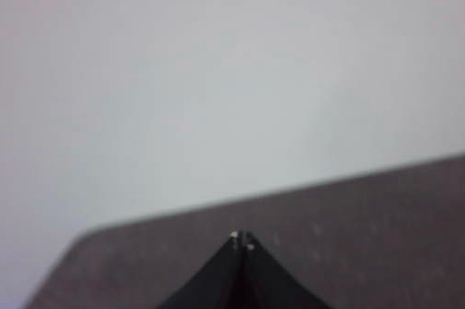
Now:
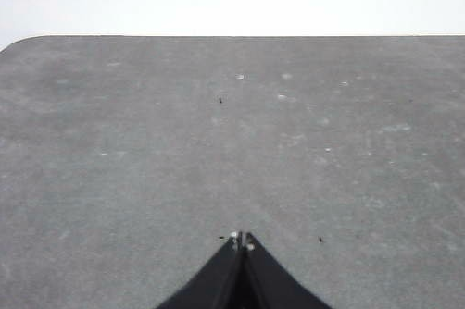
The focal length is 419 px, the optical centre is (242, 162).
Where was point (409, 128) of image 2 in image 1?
[444, 277]
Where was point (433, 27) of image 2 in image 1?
[442, 154]
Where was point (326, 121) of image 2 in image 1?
[364, 283]
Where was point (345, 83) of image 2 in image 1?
[374, 234]
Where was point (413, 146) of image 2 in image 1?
[452, 300]
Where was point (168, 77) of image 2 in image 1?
hidden
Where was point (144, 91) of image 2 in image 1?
hidden
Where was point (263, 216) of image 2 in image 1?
out of view
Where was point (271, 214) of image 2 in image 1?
out of view
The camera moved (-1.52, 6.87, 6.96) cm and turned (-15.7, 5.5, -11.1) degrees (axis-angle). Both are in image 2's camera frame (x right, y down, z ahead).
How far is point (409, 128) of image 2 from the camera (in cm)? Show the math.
In image 1: (444, 277)
Lens distortion: small
Corrected for the turn = (444, 277) rotated by (15.7, -5.5, 11.1) degrees = (376, 188)
Parallax in y = 188 - 128 = 60 px
Pixels from centre = 188 - 162 = 26 px
Depth = (focal length · move down - pixels from centre · move ahead) / parallax = (419 · 6.87 - 26 · 6.96) / 60 = (2878.53 - 180.96) / 60 = 2697.57 / 60 = 45.0 cm
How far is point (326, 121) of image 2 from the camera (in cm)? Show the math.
In image 1: (364, 283)
Lens distortion: small
Corrected for the turn = (364, 283) rotated by (15.7, -5.5, 11.1) degrees = (304, 180)
Parallax in y = 180 - 121 = 59 px
Pixels from centre = 180 - 162 = 18 px
Depth = (focal length · move down - pixels from centre · move ahead) / parallax = (419 · 6.87 - 18 · 6.96) / 59 = (2878.53 - 125.28) / 59 = 2753.25 / 59 = 46.7 cm
